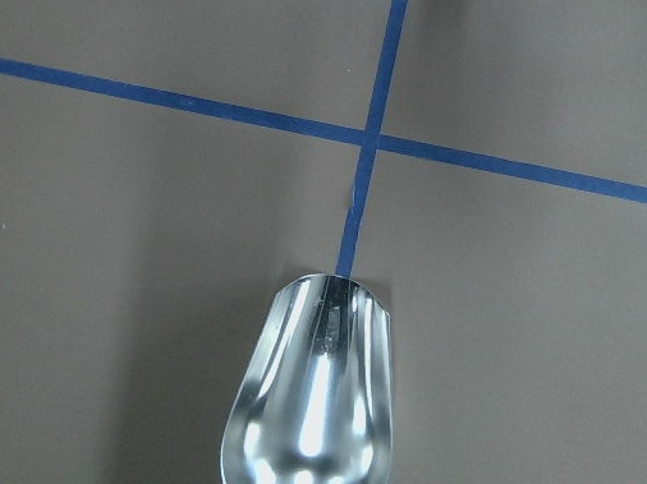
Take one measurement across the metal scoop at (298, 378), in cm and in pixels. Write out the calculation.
True size ≈ 8.9 cm
Edge pixels: (243, 378), (391, 378)
Size in the image = 391 - 243 = 148 px
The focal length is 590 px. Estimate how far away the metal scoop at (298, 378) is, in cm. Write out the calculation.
Depth = focal length × true size / size in the image = 590 × 8.9 / 148 = 35.5 cm
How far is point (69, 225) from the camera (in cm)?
38.0
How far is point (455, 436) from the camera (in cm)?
37.5
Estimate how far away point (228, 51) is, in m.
0.381
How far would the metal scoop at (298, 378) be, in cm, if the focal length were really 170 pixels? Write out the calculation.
Depth = focal length × true size / size in the image = 170 × 8.9 / 148 = 10.2 cm
